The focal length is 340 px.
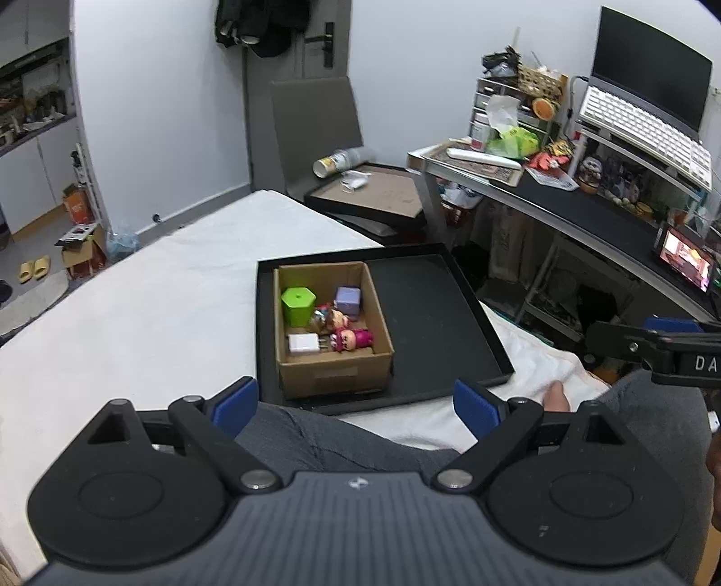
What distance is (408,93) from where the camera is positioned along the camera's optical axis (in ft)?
3.477

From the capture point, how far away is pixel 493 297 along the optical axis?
51.43 inches

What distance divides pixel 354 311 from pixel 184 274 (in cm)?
42.5

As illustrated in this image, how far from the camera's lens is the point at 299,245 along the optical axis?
0.804 meters

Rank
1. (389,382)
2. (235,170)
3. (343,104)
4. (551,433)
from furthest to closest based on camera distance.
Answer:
(235,170) > (343,104) > (389,382) > (551,433)

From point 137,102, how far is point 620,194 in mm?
1967

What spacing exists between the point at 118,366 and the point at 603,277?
1342 millimetres

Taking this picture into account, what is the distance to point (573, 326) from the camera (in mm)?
906

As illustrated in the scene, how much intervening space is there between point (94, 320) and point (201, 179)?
139.9 cm

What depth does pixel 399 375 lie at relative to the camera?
55.0 centimetres

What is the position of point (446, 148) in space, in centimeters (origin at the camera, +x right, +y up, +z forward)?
(21.5, 36.1, 72.0)

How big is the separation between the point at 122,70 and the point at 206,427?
1.811 metres

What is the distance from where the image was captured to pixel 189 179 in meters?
1.658

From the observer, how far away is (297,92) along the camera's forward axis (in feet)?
3.291

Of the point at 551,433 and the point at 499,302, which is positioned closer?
the point at 551,433

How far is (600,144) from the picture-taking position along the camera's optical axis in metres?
0.646

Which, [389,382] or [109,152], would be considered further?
[109,152]

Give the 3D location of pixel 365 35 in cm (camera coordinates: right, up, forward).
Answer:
(3.6, 103.5, 100.7)

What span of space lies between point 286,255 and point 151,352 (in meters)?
0.379

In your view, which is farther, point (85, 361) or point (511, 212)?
point (511, 212)

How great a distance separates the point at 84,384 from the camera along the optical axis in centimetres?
47.1

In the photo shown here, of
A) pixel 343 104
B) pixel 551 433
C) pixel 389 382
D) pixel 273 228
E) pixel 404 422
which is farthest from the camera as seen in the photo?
pixel 343 104

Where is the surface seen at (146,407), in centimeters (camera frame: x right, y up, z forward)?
(-35.1, -17.8, 46.2)
